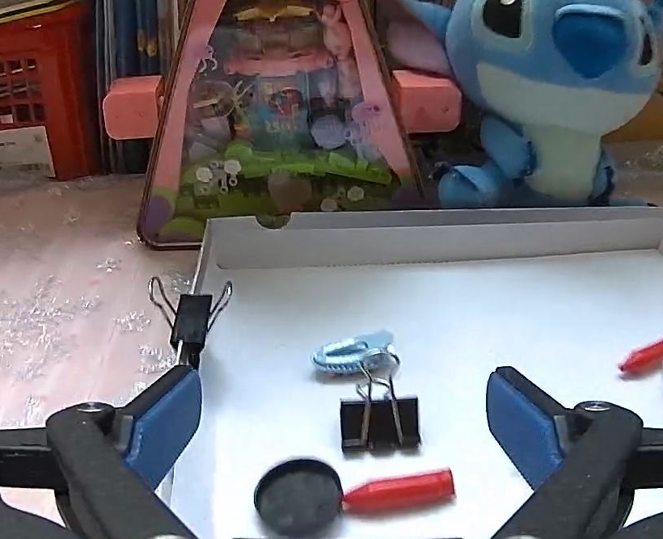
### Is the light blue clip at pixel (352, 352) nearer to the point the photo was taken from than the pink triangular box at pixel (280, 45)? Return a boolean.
True

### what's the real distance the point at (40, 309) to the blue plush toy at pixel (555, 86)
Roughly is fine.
About 33 cm

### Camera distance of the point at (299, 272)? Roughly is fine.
About 35 cm

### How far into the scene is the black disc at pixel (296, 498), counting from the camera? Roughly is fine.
About 22 cm

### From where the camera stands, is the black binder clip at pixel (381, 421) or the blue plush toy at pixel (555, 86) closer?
The black binder clip

